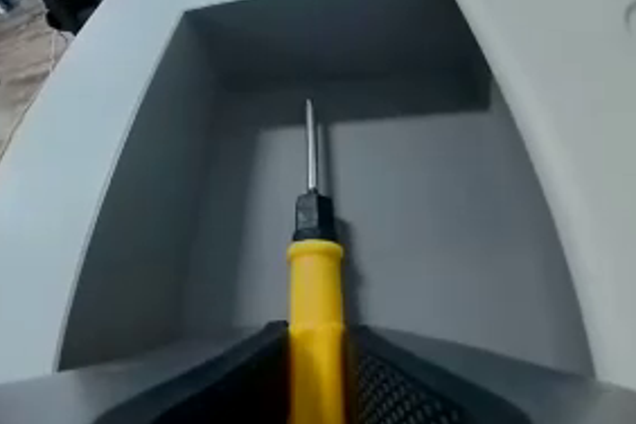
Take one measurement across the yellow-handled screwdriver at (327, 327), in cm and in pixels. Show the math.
Real size ≈ 1.9 cm
Opposite edges: (290, 329), (349, 327)
Size in the image = √((349 - 290)² + (329 - 327)²) = 59 px
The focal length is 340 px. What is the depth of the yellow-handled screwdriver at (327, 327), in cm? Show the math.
Depth = focal length × real size / size in the image = 340 × 1.9 / 59 = 10.9 cm
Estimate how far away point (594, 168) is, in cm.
6.4
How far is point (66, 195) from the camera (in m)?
0.16
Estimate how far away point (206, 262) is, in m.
0.13
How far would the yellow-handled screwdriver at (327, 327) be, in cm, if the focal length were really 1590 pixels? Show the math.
Depth = focal length × real size / size in the image = 1590 × 1.9 / 59 = 51.2 cm
